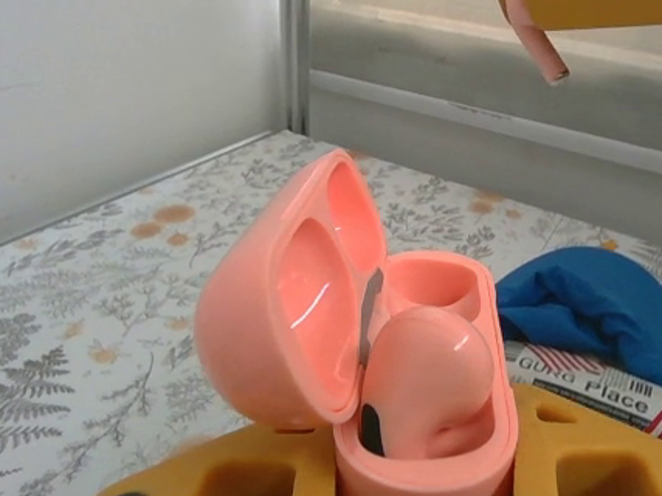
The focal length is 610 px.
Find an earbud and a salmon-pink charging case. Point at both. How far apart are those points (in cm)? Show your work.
Earbud: at (428, 374), depth ≈ 6.7 cm
Salmon-pink charging case: at (259, 358), depth ≈ 6.0 cm
Difference in the image plane ≈ 1.7 cm
Depth difference = 6.7 − 6.0 = 0.7 cm
Distance = √(difference in the image plane² + depth difference²) = √(1.7² + 0.7²) = 1.8 cm
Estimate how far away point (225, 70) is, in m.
0.826
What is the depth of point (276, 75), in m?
0.913
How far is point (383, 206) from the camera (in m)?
0.694
